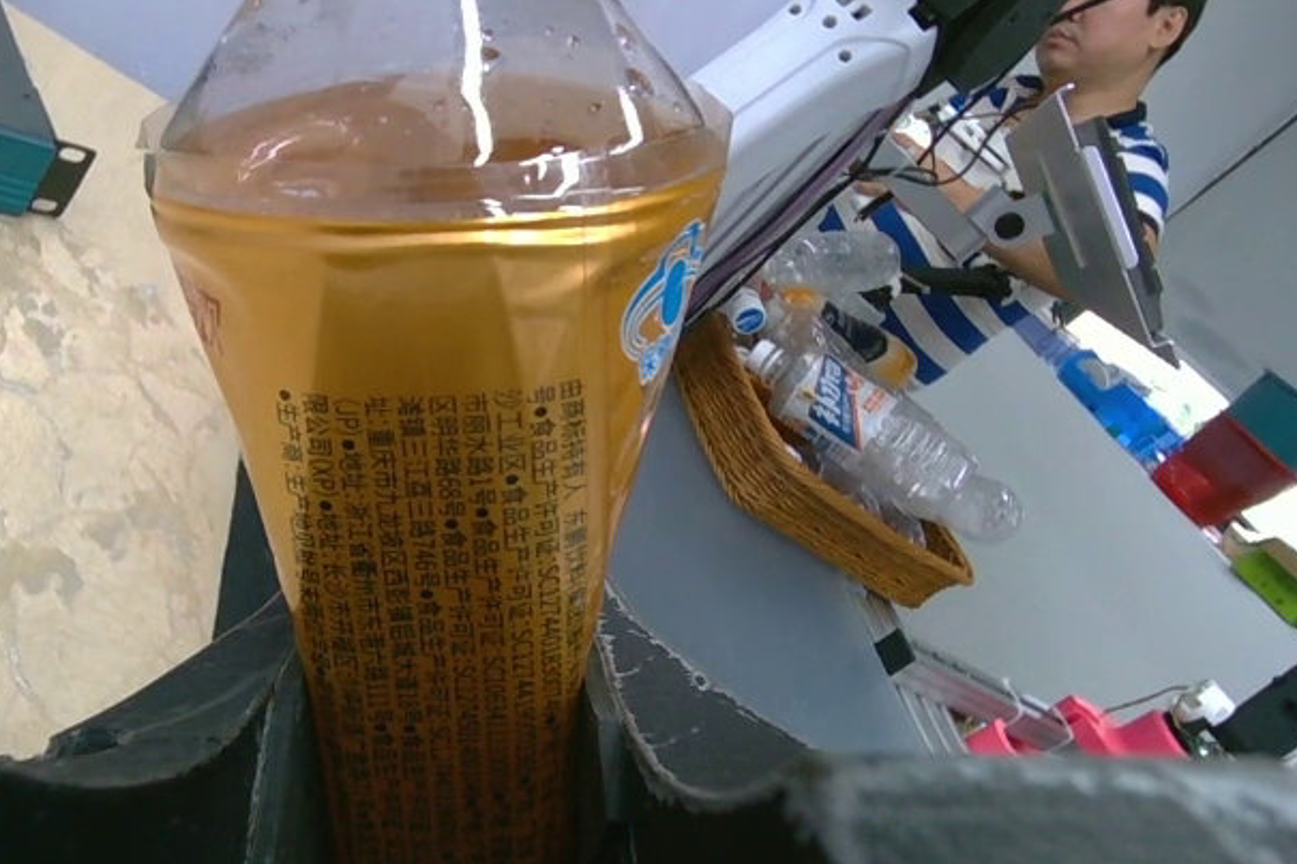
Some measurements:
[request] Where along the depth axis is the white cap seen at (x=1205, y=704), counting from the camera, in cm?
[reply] Close to 86 cm.
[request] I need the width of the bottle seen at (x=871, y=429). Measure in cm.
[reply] It's about 7 cm across.
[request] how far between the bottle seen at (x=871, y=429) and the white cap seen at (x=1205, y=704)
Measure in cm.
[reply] Somewhere around 45 cm.
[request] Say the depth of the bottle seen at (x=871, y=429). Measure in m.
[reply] Roughly 0.76 m.
